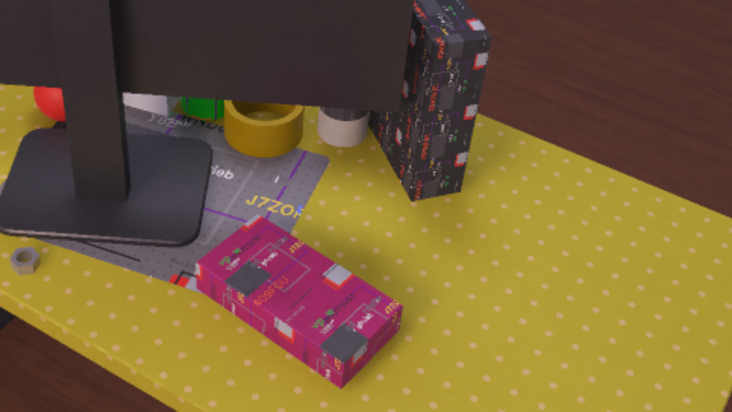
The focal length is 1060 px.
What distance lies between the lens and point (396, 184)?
3.981 ft

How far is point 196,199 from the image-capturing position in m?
1.153

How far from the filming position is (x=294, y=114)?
1211 millimetres

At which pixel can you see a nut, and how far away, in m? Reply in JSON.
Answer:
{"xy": [25, 265], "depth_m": 1.058}

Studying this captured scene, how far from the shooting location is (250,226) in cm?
108.8

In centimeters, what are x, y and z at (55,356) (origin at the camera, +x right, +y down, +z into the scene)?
(-63.0, 30.6, 213.7)

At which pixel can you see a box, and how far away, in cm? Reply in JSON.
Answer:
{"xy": [435, 90], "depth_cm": 108.6}

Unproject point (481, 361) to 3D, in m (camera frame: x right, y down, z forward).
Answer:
(0.111, 0.151, 1.043)

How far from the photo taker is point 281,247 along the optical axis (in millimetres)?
1071

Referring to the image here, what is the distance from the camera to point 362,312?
40.15 inches

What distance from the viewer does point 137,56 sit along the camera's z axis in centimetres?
103.7

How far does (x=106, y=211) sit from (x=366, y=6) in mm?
363

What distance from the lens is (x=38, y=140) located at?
1198mm
